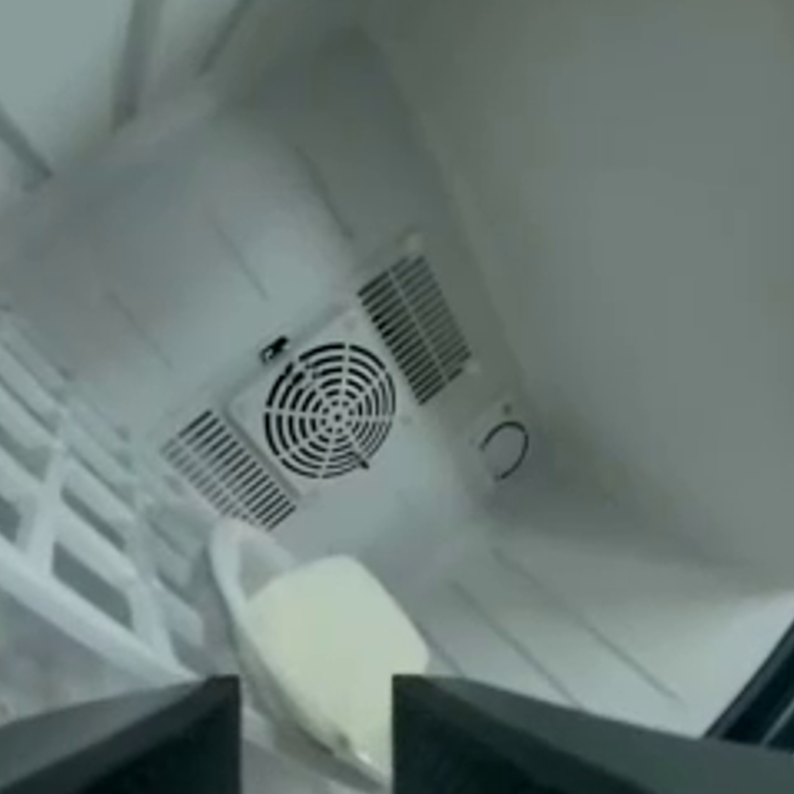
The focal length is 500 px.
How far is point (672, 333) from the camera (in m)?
0.20
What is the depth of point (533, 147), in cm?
19.7
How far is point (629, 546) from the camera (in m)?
0.30
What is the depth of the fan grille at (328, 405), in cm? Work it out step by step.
True span ≈ 7.7 cm
Edges: (328, 343), (328, 476)
Apparent span = 476 − 343 = 133 px
Depth = focal length × true span ÷ apparent span = 500 × 7.7 ÷ 133 = 28.9 cm
